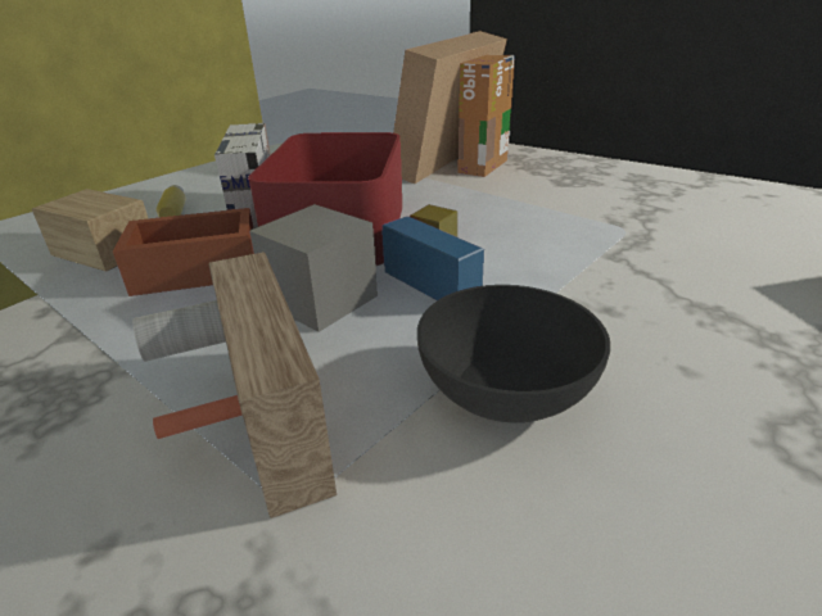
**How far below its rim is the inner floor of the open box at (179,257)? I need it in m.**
0.027

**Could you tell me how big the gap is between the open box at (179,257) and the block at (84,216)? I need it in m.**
0.011

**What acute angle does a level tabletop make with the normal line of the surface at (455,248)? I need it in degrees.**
90

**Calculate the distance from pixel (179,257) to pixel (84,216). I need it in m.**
0.086

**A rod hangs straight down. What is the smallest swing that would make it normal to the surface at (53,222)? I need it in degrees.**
90

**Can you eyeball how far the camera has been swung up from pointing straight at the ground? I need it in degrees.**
58

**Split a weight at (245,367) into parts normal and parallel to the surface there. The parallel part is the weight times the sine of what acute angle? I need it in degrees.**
0

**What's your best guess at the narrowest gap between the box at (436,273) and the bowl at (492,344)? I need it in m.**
0.031

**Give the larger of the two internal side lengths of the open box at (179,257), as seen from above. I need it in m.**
0.071

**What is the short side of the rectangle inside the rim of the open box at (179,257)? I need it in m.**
0.039

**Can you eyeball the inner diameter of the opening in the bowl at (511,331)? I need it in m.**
0.084

